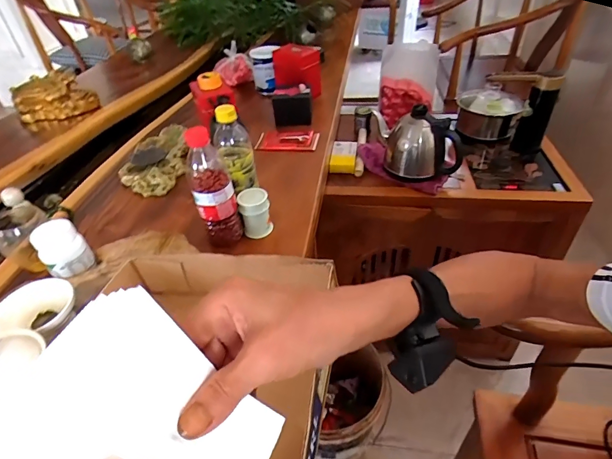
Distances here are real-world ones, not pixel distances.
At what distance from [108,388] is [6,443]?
0.147 feet

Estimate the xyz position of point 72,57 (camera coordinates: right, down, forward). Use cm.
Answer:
(-128.4, -95.0, 212.6)

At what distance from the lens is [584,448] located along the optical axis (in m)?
0.605

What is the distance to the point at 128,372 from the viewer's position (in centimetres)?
21.9

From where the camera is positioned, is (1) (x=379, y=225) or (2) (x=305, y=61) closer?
(1) (x=379, y=225)

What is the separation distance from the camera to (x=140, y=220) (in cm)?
74.0

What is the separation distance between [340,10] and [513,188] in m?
1.018

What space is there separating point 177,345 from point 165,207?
582 millimetres

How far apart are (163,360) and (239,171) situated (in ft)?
1.493

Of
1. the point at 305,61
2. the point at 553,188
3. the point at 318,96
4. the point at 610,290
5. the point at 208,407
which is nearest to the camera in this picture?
the point at 208,407

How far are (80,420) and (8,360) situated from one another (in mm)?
258

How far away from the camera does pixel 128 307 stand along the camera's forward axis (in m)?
0.221

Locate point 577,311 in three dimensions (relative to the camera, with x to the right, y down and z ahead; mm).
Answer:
(259, 78, 361)

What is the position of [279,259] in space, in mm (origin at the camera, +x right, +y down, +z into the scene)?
(-31, 35, 450)

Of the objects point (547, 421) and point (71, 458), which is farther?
point (547, 421)

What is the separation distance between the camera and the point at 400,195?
0.869 meters

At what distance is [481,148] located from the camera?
101.9cm

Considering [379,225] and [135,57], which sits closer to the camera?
[379,225]

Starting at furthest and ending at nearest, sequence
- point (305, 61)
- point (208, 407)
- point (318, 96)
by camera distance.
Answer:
1. point (318, 96)
2. point (305, 61)
3. point (208, 407)

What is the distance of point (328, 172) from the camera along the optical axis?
36.58 inches

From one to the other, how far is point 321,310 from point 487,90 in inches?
38.28

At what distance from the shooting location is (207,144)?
567 millimetres

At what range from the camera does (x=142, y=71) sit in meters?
1.451
